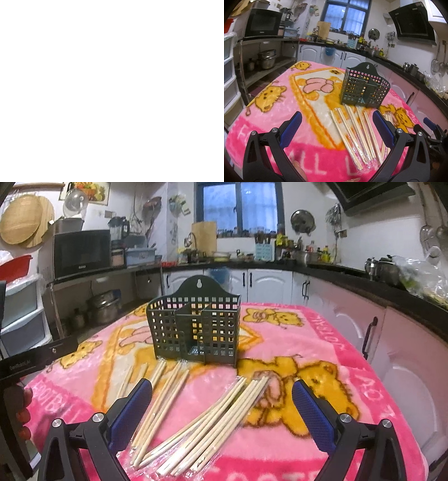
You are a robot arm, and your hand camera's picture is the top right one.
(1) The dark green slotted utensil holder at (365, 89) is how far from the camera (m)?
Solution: Depth: 0.293 m.
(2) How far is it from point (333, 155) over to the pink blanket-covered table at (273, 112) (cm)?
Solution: Roughly 20.0 cm.
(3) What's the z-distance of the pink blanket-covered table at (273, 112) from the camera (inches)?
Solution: It's roughly 7.8 in from the lens.
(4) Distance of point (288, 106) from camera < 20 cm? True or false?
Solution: False.
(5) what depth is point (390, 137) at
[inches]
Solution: I'd say 2.3 in.
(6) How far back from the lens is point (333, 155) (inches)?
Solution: Looks like 5.7 in.
